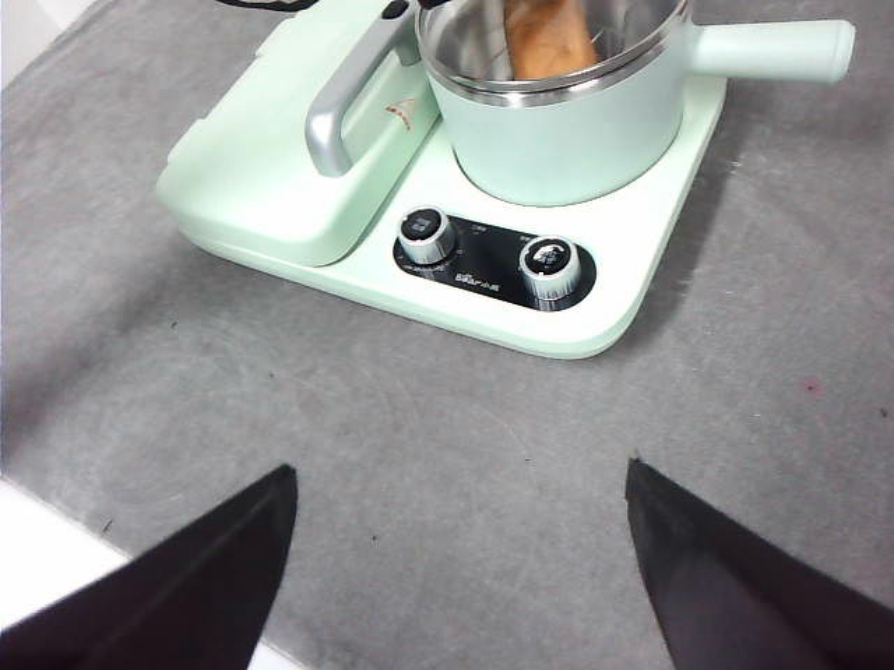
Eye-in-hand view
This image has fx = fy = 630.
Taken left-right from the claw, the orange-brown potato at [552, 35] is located 5.3 cm right.
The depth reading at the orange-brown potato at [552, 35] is 35.9 cm.
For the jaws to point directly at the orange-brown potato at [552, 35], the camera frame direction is up.
